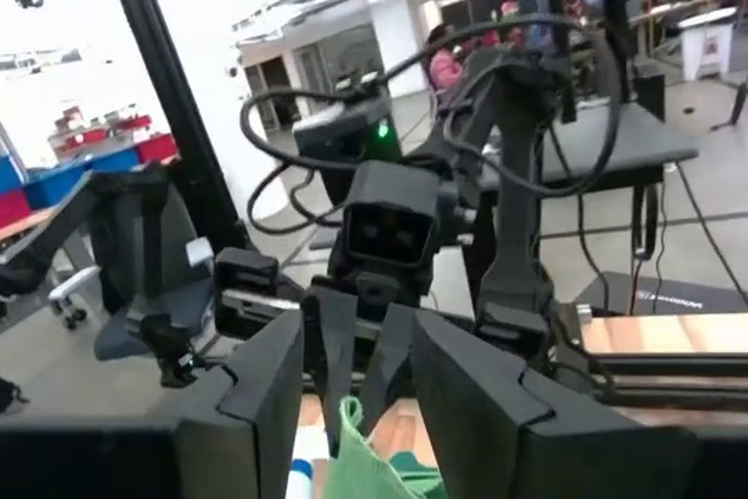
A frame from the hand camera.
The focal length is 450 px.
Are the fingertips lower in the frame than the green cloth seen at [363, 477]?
No.

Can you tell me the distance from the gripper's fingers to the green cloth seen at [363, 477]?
From the fingertips, the distance to the green cloth seen at [363, 477] comes to 84 mm.

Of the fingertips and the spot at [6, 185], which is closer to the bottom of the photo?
The fingertips are nearer the bottom of the photo than the spot at [6, 185].

